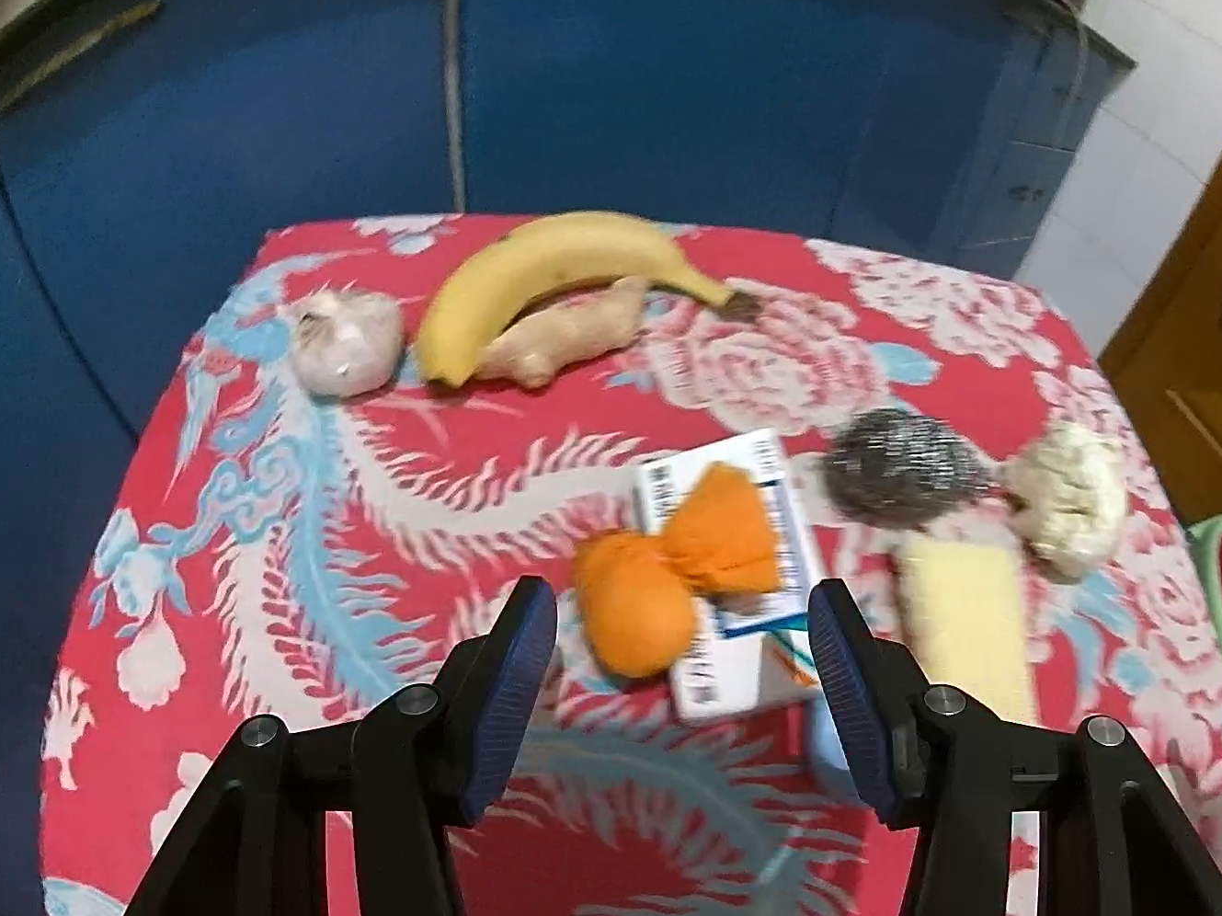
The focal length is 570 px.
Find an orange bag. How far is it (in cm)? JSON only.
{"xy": [635, 583], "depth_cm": 14.9}
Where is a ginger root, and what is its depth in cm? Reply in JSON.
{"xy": [543, 342], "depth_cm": 22.7}
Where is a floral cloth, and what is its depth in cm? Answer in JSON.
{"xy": [293, 558], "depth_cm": 17.0}
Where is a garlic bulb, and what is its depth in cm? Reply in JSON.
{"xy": [349, 334], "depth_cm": 19.9}
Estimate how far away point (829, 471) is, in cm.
22.7
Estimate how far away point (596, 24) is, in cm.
35.7
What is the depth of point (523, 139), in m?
0.410
